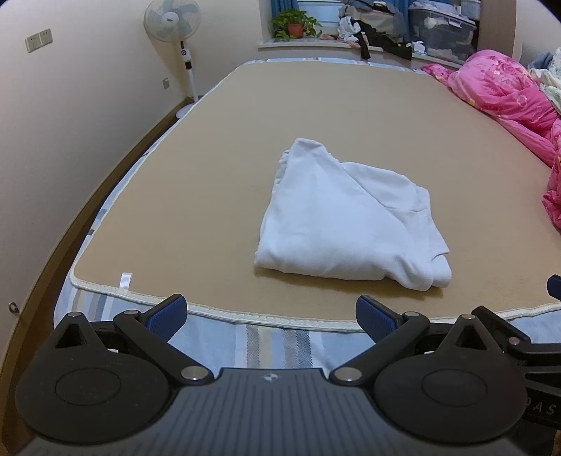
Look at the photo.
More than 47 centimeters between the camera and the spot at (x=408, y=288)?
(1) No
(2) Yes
1
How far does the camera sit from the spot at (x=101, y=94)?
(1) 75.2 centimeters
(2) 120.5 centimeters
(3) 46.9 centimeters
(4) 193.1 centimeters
2
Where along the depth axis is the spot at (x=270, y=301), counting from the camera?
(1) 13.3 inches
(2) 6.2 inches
1
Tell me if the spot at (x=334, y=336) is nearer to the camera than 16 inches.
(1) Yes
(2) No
1
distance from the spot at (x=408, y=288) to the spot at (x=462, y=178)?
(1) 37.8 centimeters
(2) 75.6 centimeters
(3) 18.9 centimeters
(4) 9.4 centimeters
1
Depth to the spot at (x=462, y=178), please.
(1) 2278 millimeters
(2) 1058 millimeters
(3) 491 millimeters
3
